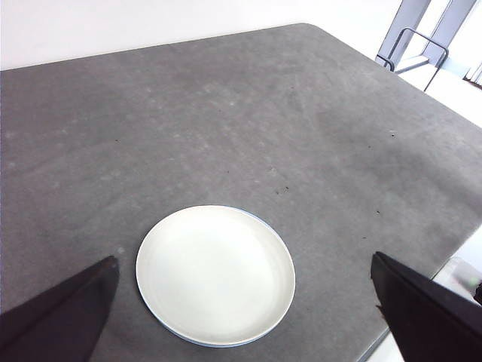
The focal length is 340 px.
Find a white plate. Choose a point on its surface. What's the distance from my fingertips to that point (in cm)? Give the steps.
Where the fingertips would meet: pixel (249, 263), depth ≈ 12.3 cm
White plate: pixel (215, 271), depth ≈ 46.5 cm
Ahead = object depth - fingertip depth = 46.5 - 12.3 = 34.2 cm
Right of the fingertips ≈ -4.4 cm
Down from the fingertips ≈ 9.2 cm
Straight-line distance = √(ahead² + right² + down²) = √(34.2² + (-4.4)² + 9.2²) = 35.7 cm
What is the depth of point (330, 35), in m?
1.120
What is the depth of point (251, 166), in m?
0.621
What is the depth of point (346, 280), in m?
0.494
